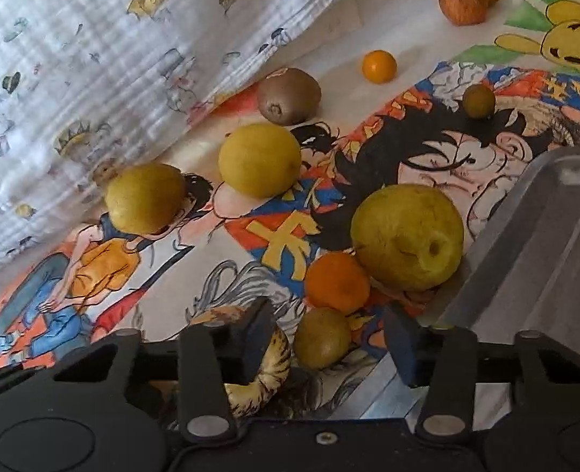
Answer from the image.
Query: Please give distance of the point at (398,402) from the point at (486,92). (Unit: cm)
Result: Just about 22.8 centimetres.
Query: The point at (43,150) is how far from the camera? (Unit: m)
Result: Depth: 0.278 metres.
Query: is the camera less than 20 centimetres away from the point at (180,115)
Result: No
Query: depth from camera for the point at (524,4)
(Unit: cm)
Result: Somewhere near 36.7 centimetres.
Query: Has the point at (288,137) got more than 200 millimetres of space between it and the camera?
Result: Yes
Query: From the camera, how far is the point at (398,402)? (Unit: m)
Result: That's 0.156 metres.
